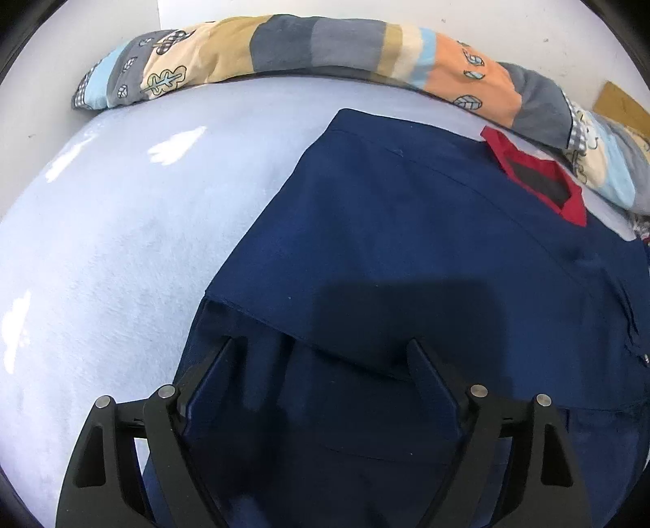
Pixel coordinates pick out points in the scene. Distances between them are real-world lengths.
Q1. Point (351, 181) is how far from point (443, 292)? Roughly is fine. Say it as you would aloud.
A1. Nine centimetres

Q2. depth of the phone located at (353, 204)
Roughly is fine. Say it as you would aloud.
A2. Phone not visible

